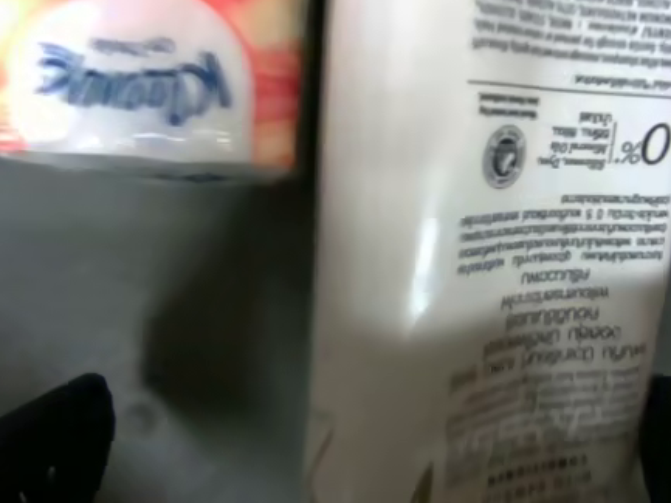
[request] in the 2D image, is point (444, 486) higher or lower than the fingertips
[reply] Lower
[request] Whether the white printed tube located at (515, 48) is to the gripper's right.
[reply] Yes
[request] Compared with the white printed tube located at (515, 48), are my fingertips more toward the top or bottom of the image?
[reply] Bottom
